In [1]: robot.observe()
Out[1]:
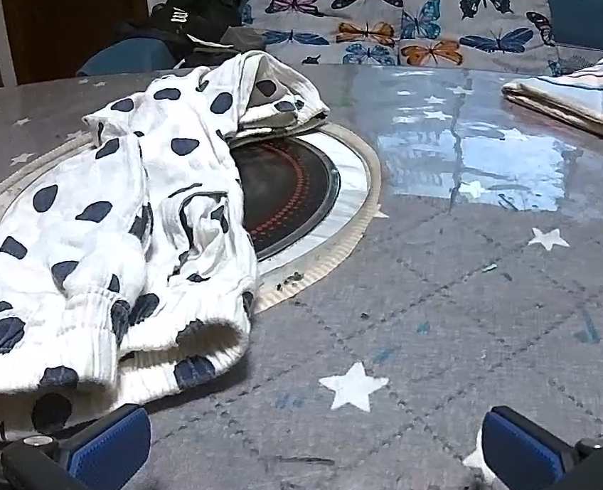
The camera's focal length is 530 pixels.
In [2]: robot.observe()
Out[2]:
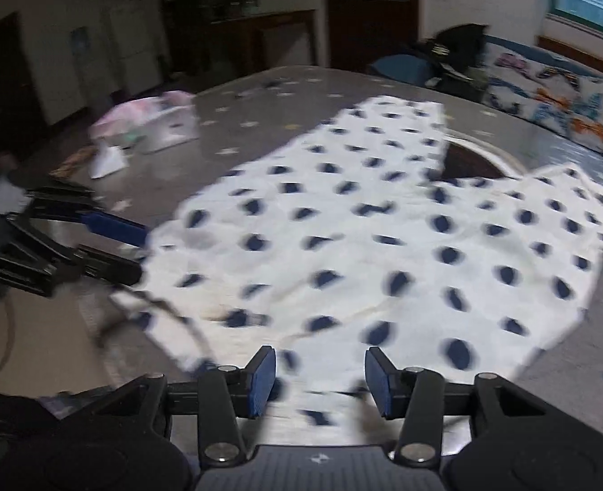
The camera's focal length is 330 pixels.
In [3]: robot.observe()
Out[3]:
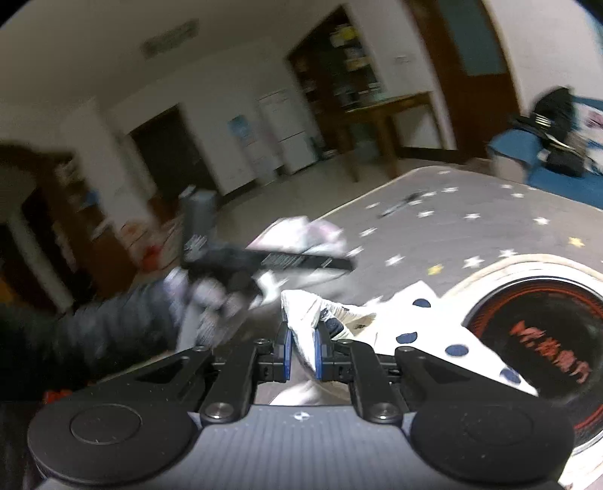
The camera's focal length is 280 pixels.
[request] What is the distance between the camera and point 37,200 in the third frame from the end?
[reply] about 29.4 cm
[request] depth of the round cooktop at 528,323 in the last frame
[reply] about 23.0 cm
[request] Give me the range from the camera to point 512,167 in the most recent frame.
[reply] about 103.1 cm
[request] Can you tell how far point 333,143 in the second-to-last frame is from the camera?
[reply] about 42.0 cm
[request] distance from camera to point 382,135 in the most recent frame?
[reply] about 212.2 cm
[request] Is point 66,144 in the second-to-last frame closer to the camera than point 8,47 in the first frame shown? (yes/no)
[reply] no
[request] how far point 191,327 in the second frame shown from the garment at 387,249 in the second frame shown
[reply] about 16.1 cm
